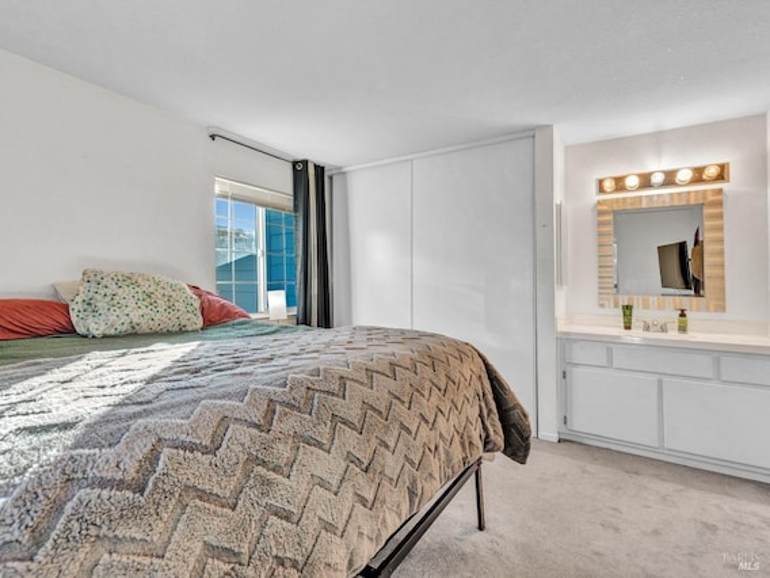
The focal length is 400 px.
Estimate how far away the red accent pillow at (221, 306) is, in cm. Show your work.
Edges: (188, 285), (250, 317)
Actual size ≈ 42.8 cm
Apparent size = √((250 - 188)² + (317 - 285)²) = 70 px
Distance from the camera = focal length · actual size / apparent size = 400 · 42.8 / 70 = 244.6 cm
